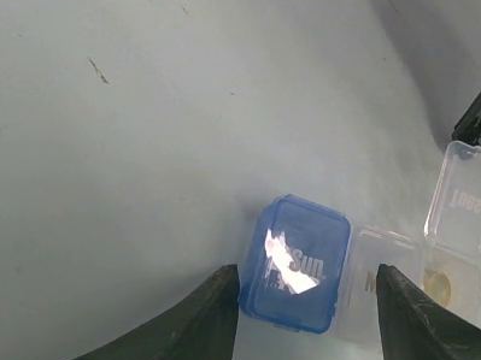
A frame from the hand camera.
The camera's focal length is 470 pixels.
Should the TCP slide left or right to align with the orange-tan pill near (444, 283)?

right

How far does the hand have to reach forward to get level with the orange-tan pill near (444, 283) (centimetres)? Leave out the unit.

1.4

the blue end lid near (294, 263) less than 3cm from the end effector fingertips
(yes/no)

yes

